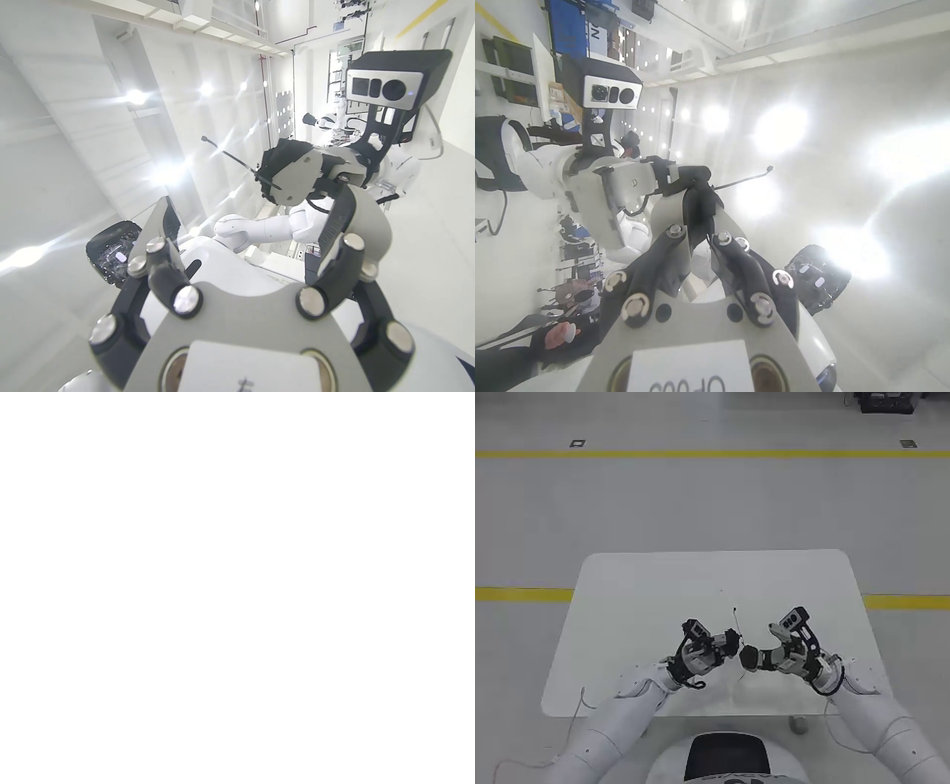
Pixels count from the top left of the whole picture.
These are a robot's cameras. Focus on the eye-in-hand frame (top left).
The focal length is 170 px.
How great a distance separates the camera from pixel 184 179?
16.791 ft

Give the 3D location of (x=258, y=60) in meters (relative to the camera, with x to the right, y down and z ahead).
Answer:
(0.271, -4.924, 6.630)

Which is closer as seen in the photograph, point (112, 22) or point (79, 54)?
point (79, 54)

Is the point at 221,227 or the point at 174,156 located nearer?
the point at 221,227

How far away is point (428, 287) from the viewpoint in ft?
5.325

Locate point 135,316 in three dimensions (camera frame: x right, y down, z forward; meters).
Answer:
(-0.045, 0.051, 0.064)

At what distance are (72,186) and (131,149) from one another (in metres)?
1.328

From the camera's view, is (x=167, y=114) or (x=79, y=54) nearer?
(x=79, y=54)

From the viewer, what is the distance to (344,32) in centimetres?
516.0

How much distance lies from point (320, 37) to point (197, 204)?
6.937m

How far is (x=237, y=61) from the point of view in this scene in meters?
5.816

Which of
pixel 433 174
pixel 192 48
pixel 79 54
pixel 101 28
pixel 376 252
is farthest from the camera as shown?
pixel 192 48

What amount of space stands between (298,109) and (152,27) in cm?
530.5

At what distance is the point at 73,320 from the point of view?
3.387 metres

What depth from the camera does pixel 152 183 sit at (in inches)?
172.95

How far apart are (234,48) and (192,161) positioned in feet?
13.847

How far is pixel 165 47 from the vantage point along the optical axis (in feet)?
13.561

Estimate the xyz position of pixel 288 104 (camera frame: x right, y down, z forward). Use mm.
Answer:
(1579, -3363, 7069)

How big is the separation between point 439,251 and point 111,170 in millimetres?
5445

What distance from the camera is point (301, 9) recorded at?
537.5 cm

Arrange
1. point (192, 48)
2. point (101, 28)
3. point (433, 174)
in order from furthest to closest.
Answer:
point (192, 48) → point (101, 28) → point (433, 174)

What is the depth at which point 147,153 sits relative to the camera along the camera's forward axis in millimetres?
4208

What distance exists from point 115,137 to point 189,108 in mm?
1984
